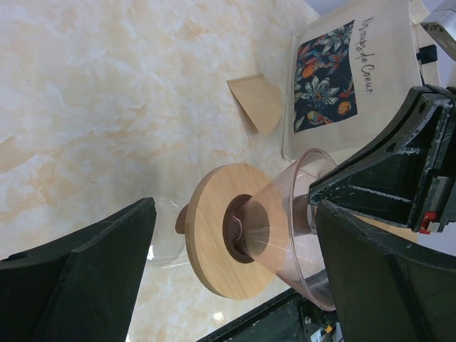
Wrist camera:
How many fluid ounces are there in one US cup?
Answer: 8 fluid ounces
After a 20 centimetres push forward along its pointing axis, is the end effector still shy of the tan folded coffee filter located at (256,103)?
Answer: Yes.
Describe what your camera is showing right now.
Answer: A black gripper holds a clear cone-shaped piece by a round wooden ring on a table, with a tan folded paper and a cream bag with a floral panel nearby.
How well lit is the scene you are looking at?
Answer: Brightly lit
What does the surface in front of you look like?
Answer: Pale, marble-patterned tabletop
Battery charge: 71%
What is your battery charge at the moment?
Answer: My battery charge is at 71%.
